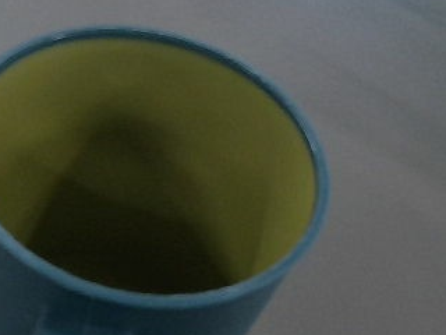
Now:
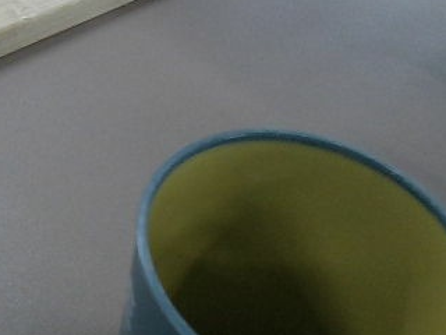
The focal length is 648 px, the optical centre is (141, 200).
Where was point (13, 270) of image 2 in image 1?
out of view
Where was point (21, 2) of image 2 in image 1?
out of view
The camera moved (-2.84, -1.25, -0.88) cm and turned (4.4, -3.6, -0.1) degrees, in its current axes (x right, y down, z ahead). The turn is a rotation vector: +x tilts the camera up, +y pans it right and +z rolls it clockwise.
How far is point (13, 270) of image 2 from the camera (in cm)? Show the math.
In image 1: out of view, so can't triangulate
Estimated depth ≈ 25.0 cm
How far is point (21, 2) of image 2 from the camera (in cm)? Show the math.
In image 1: out of view, so can't triangulate
Estimated depth ≈ 36.0 cm
